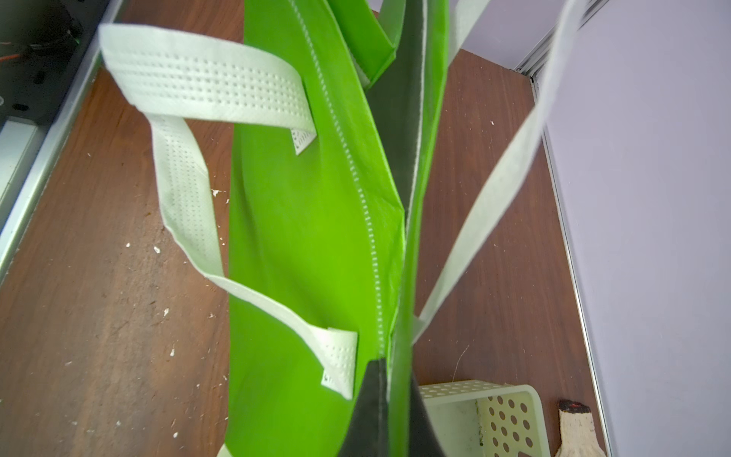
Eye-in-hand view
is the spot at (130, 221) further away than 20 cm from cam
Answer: Yes
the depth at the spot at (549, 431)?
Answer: The camera is separated from the spot at (549, 431) by 36.4 cm.
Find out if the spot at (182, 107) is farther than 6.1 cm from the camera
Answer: Yes
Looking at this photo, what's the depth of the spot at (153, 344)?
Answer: In camera coordinates, the spot at (153, 344) has a depth of 23.8 cm.
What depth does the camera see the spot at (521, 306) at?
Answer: Relative to the camera, the spot at (521, 306) sits at a depth of 42.2 cm.
